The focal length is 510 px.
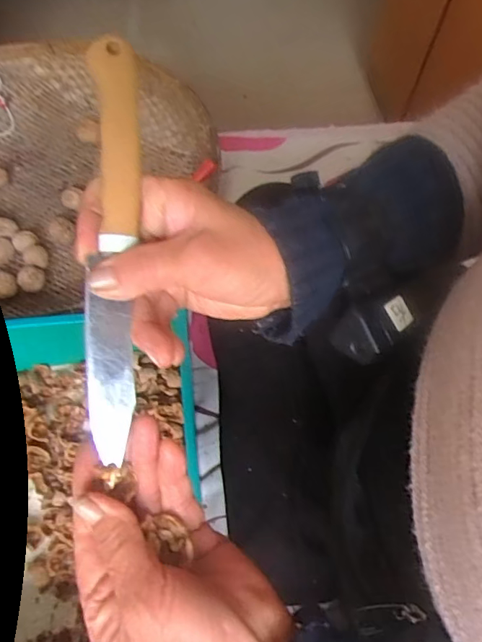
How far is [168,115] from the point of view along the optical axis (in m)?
0.676

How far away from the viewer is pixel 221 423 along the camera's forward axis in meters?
0.518

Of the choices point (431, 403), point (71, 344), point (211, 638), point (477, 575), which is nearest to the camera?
point (477, 575)

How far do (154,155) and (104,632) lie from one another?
0.587m

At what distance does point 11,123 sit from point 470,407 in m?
0.733

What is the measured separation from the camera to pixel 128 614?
8.49 inches

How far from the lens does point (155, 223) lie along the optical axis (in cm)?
25.9

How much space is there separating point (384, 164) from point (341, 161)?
425mm

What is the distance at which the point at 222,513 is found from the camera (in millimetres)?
481

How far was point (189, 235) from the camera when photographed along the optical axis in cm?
24.9

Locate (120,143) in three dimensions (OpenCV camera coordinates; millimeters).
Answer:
(-59, -87, 247)

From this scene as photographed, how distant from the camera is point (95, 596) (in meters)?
0.234

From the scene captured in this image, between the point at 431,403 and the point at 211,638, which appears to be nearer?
the point at 211,638

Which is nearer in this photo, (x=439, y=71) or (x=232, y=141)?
(x=232, y=141)

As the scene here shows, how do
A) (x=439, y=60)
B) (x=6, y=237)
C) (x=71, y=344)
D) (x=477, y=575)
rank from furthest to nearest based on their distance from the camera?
(x=439, y=60)
(x=6, y=237)
(x=71, y=344)
(x=477, y=575)

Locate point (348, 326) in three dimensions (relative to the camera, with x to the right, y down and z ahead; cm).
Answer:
(6.1, 0.3, 28.5)

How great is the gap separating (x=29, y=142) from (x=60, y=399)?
0.392 meters

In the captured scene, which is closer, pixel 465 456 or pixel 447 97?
pixel 465 456

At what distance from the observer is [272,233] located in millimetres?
261

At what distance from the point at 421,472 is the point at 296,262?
0.389 ft

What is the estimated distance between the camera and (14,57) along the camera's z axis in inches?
26.85

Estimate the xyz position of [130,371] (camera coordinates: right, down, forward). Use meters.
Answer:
(-0.058, 0.026, 0.264)

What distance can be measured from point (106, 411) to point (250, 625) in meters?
0.120
